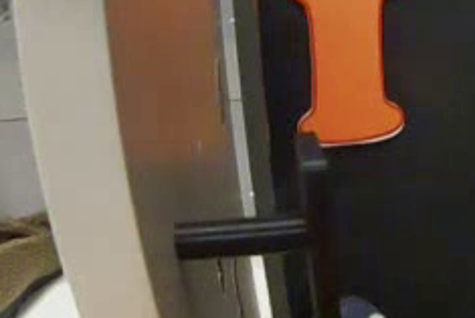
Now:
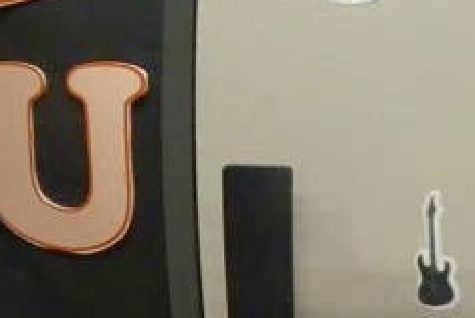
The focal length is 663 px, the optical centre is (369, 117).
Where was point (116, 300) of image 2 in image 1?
out of view
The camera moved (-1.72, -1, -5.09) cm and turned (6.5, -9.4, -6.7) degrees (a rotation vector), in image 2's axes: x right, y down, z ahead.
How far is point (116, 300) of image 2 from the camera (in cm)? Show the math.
In image 1: out of view, so can't triangulate
Estimated depth ≈ 68.4 cm
